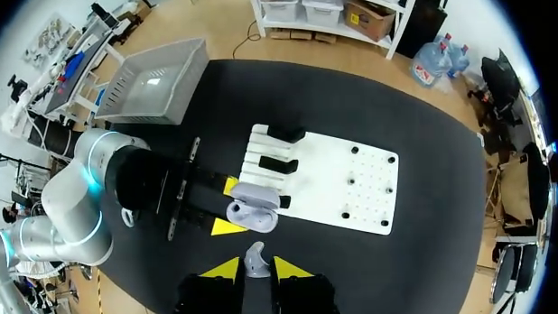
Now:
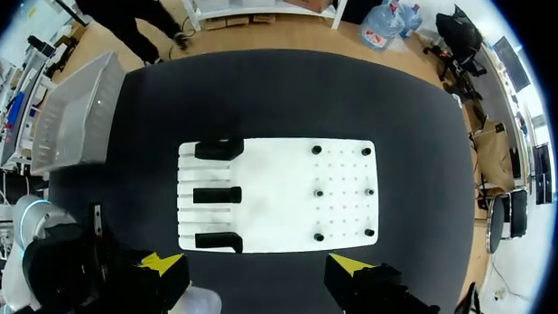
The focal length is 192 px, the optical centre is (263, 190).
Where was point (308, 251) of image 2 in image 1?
[335, 225]
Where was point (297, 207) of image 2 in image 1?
[334, 188]
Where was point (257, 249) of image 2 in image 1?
[298, 215]
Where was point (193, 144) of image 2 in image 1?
[265, 126]
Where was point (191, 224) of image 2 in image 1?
[250, 184]
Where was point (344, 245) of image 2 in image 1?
[363, 229]
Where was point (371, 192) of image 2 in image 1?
[390, 192]
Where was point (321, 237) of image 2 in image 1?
[347, 216]
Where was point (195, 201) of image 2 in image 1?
[260, 165]
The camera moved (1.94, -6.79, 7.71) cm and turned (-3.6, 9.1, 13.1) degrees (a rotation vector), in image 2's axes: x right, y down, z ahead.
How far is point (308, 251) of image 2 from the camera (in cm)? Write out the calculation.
In image 1: (335, 225)
Lens distortion: small
Corrected for the turn = (335, 225) rotated by (3.6, -9.1, -13.1) degrees = (306, 199)
Shift in y = 199 − 251 = -52 px
Pixels from centre = 199 − 190 = 9 px
Depth = (focal length × move down − pixels from centre × move ahead) ÷ shift = (192 × (-6.79) − 9 × 7.71) ÷ (-52) = (-1303.68 − 69.39) ÷ (-52) = -1373.07 ÷ (-52) = 26.4 cm
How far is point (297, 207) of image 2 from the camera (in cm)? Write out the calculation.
In image 1: (334, 188)
Lens distortion: small
Corrected for the turn = (334, 188) rotated by (3.6, -9.1, -13.1) degrees = (298, 164)
Shift in y = 164 − 207 = -43 px
Pixels from centre = 164 − 190 = -26 px
Depth = (focal length × move down − pixels from centre × move ahead) ÷ shift = (192 × (-6.79) − (-26) × 7.71) ÷ (-43) = (-1303.68 − (-200.46)) ÷ (-43) = -1103.22 ÷ (-43) = 25.7 cm
